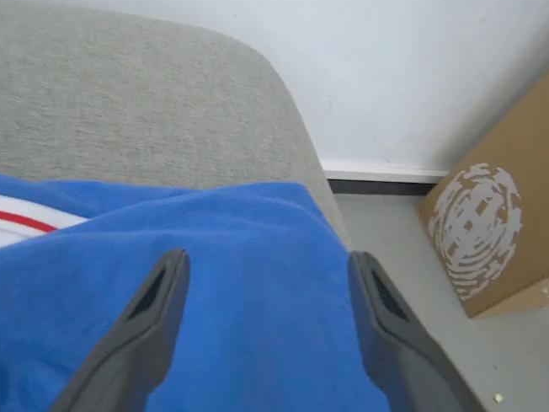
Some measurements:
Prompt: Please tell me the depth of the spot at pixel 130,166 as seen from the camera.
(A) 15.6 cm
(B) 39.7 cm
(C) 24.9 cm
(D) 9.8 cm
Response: (C)

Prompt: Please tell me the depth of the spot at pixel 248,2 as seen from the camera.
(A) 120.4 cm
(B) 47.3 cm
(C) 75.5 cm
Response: (B)

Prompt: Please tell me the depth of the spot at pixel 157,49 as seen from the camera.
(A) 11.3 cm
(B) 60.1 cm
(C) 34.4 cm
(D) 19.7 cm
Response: (C)

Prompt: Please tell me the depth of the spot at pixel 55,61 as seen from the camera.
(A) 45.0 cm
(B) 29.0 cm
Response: (B)

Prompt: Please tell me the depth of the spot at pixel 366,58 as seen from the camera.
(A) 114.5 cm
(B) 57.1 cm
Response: (B)

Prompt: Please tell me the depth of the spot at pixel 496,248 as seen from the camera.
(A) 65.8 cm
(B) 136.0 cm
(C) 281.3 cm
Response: (A)

